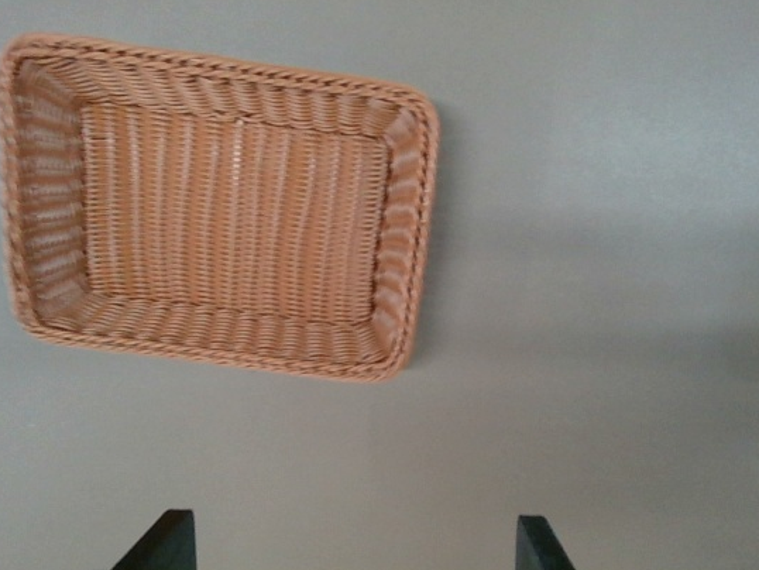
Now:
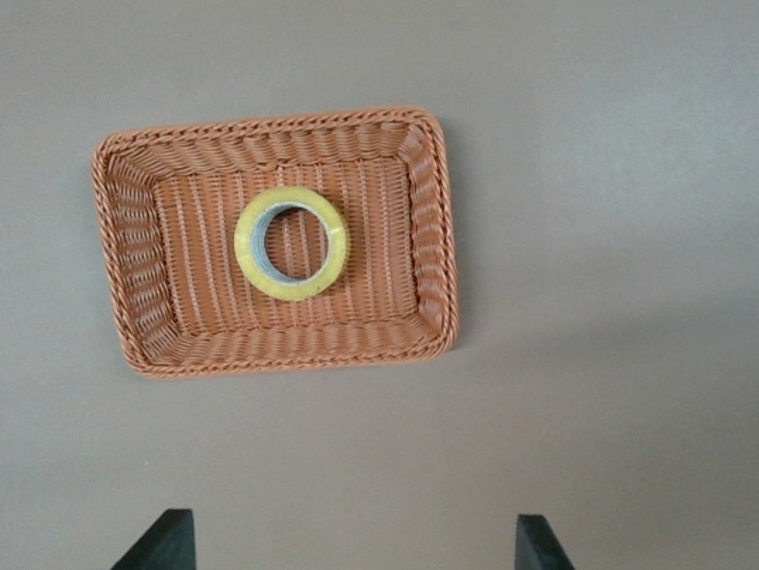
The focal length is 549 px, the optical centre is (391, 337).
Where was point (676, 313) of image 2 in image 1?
[648, 379]
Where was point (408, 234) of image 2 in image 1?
[376, 232]
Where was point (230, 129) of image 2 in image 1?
[183, 63]
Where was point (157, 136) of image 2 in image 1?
[88, 50]
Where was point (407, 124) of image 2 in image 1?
[398, 107]
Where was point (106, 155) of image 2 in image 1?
[18, 59]
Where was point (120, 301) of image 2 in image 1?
[14, 243]
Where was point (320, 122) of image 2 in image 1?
[296, 79]
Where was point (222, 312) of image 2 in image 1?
[144, 276]
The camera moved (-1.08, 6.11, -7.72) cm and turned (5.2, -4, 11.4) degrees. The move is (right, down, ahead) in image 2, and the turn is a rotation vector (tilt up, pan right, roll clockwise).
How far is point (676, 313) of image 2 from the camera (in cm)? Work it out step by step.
Same point in image 1: (648, 379)
Lens distortion: small
Corrected for the turn = (648, 379) rotated by (-5.2, 4, -11.4) degrees = (707, 374)
Shift in y = 374 - 313 = 61 px
Pixels from centre = 374 - 337 = 37 px
Depth = (focal length × move down - pixels from centre × move ahead) / shift = (549 × 6.11 - 37 × (-7.72)) / 61 = (3354.39 - (-285.64)) / 61 = 3640.03 / 61 = 59.7 cm
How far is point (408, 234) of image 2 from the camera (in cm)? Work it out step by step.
Same point in image 1: (376, 232)
Lens distortion: small
Corrected for the turn = (376, 232) rotated by (-5.2, 4, -11.4) degrees = (399, 284)
Shift in y = 284 - 234 = 50 px
Pixels from centre = 284 - 337 = -53 px
Depth = (focal length × move down - pixels from centre × move ahead) / shift = (549 × 6.11 - (-53) × (-7.72)) / 50 = (3354.39 - 409.16) / 50 = 2945.23 / 50 = 58.9 cm
